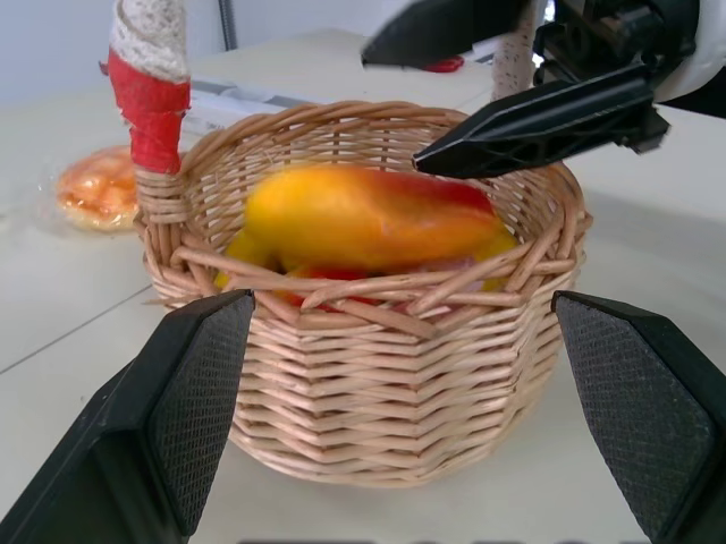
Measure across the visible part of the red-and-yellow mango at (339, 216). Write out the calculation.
Real size ≈ 12.4 cm
Opposite edges: (247, 207), (497, 232)
Size in the image = √((497 − 247)² + (232 − 207)²) = 251 px
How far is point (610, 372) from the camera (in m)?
0.081
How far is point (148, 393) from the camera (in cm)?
6.1
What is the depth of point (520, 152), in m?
0.140
